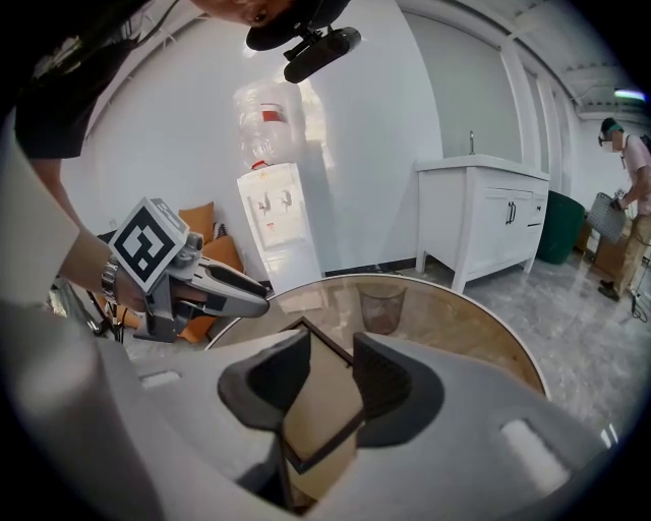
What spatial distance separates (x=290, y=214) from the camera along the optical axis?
0.727 m

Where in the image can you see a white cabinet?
(488, 219)

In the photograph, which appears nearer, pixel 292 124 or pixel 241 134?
pixel 241 134

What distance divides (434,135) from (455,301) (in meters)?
1.139

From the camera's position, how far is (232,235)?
1065 millimetres

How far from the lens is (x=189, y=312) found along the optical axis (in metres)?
0.146

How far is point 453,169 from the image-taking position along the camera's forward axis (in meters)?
0.581

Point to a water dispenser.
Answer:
[272,219]

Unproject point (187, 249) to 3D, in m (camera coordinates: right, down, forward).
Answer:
(-0.176, -0.008, 0.152)

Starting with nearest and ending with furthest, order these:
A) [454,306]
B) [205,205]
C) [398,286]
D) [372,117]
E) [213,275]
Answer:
[213,275]
[454,306]
[398,286]
[372,117]
[205,205]

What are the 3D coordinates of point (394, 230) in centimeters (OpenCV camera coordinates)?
(47.7, -19.1, 106.3)

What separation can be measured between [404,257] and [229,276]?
1.217m

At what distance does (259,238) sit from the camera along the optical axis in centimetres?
77.9

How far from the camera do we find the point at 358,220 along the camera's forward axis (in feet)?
3.386

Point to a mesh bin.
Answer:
[382, 305]

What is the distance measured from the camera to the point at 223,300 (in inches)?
6.23

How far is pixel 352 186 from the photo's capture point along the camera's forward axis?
3.073ft

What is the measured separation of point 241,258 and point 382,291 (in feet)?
3.715

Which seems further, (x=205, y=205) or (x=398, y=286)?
(x=205, y=205)

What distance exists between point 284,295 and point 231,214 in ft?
3.070
